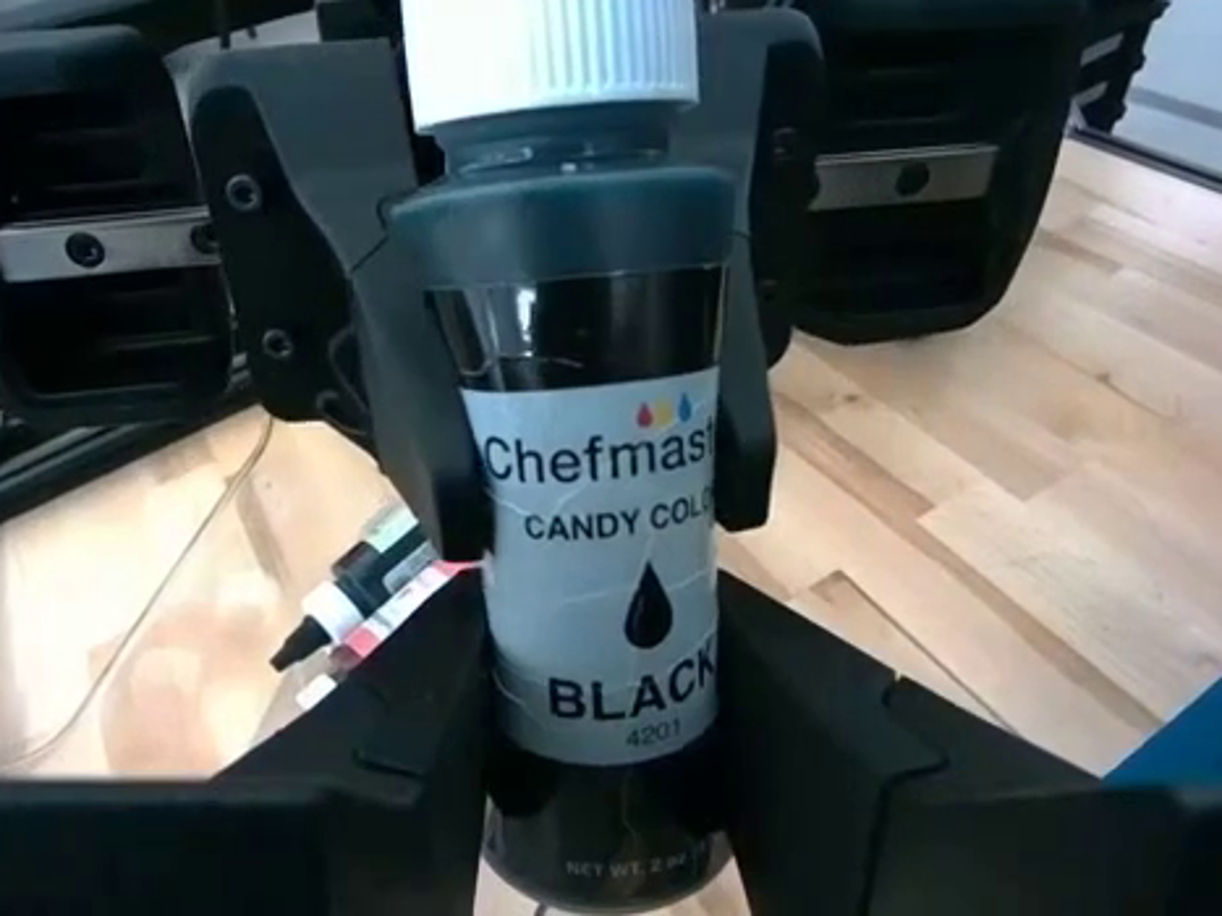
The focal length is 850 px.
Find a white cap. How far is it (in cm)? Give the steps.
Pixel: (524, 40)
Endpoints: (406, 54), (695, 33)
Apparent size = sqrt((695 - 406)^2 + (54 - 33)^2) = 290 px
Real size ≈ 2.5 cm
Distance = focal length * real size / apparent size = 850 * 2.5 / 290 = 7.3 cm
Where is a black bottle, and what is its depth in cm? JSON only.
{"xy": [563, 234], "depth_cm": 7.0}
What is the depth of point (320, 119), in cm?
11.6
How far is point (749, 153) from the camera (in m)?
0.116
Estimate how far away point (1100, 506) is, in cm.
36.6
